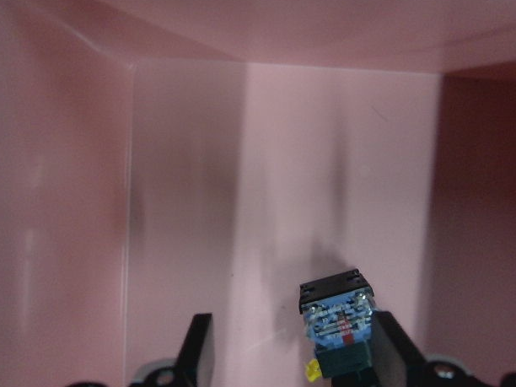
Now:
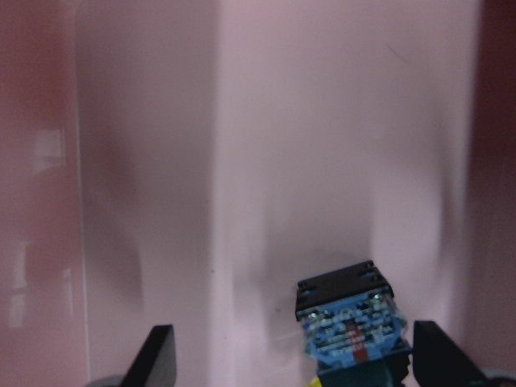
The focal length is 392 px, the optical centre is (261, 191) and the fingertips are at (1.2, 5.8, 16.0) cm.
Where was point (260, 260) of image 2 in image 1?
[271, 267]
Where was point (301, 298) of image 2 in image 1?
[303, 295]
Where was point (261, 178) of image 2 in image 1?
[273, 203]
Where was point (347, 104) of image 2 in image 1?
[341, 150]
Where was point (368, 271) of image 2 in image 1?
[354, 277]
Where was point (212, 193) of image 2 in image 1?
[235, 213]
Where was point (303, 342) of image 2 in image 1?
[305, 328]
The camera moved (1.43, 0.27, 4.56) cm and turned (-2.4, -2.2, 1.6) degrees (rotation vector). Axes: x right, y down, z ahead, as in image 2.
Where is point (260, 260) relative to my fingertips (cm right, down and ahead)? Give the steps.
Same point in image 1: (271, 267)
Lens distortion: small
Without the rotation = (271, 267) rotated by (2.4, 2.2, -1.6) degrees = (288, 250)
Disparity in x = 288 - 260 = 28 px
Pixels from centre = 288 - 261 = 27 px
Depth = (focal length * move right - pixels from centre * move ahead) / disparity = (392 * 1.43 - 27 * 4.56) / 28 = (560.56 - 123.12) / 28 = 437.44 / 28 = 15.6 cm
Right of the camera = (x - centre x) * depth / focal length = (260 - 261) * 15.6 / 392 = 0.0 cm
Down from the camera = (y - centre y) * depth / focal length = (260 - 191) * 15.6 / 392 = 2.7 cm
Offset = (right, down, depth) - fingertips = (0.0, 2.7, 15.6) - (1.2, 5.8, 16.0) = (-1.2, -3.1, -0.4) cm
Between the fingers? no
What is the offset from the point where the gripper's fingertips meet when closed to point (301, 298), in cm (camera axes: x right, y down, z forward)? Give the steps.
Same point in image 1: (303, 295)
Lens distortion: small
Without the rotation = (303, 295) rotated by (2.4, 2.2, -1.6) degrees = (320, 277)
Disparity in y = 277 - 298 = -21 px
Pixels from centre = 277 - 191 = 86 px
Depth = (focal length * move down - pixels from centre * move ahead) / disparity = (392 * 0.27 - 86 * 4.56) / (-21) = (105.84 - 392.16) / (-21) = -286.32 / (-21) = 13.6 cm
Right of the camera = (x - centre x) * depth / focal length = (301 - 261) * 13.6 / 392 = 1.4 cm
Down from the camera = (y - centre y) * depth / focal length = (298 - 191) * 13.6 / 392 = 3.7 cm
Offset = (right, down, depth) - fingertips = (1.4, 3.7, 13.6) - (1.2, 5.8, 16.0) = (0.2, -2.1, -2.4) cm
Between the fingers? no
